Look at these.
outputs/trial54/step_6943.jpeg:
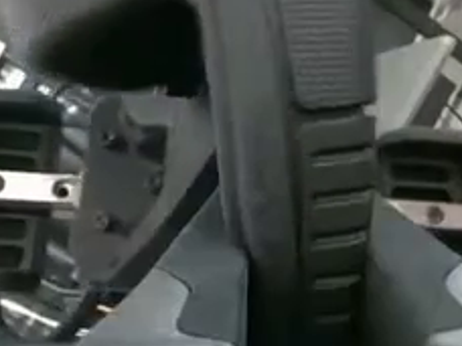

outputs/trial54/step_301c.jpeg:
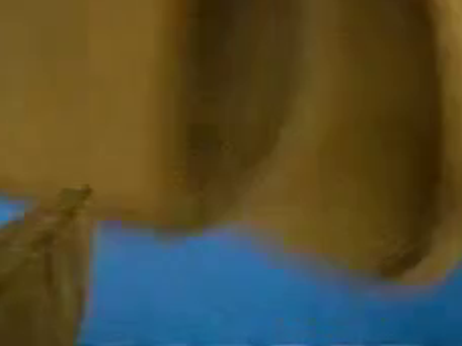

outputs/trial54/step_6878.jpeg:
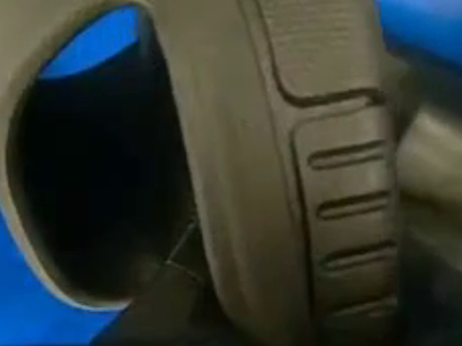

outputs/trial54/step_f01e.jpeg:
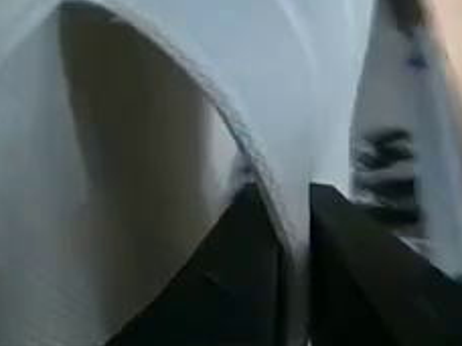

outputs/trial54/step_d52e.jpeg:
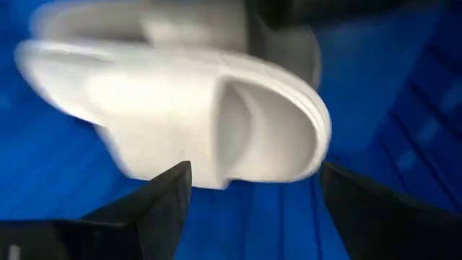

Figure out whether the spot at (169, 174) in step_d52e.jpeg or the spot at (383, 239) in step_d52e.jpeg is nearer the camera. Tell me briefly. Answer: That would be the spot at (383, 239) in step_d52e.jpeg.
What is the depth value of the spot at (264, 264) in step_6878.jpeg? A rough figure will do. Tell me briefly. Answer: Depth: 69 mm.
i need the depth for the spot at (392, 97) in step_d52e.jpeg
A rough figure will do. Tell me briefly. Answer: About 226 mm from the camera.
